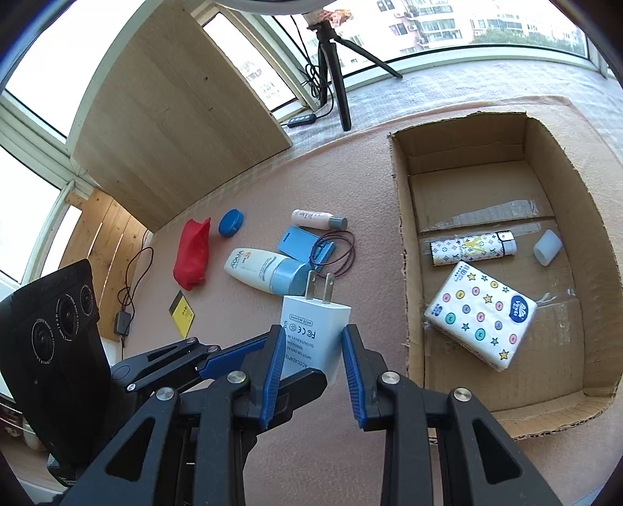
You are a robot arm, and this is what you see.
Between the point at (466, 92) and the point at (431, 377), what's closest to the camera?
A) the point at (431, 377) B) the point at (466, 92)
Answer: A
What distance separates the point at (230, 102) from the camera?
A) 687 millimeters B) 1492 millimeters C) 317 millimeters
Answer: C
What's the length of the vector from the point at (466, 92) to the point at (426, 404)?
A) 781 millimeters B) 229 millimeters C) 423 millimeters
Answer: C
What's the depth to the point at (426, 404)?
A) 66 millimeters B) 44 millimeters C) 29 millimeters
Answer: A
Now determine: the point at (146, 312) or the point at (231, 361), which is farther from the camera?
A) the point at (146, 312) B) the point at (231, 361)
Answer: A
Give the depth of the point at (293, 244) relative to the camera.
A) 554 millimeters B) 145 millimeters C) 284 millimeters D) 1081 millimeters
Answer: C
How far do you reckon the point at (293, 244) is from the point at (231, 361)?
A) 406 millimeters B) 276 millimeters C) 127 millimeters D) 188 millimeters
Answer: D
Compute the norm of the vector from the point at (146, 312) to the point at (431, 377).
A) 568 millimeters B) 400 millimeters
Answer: A
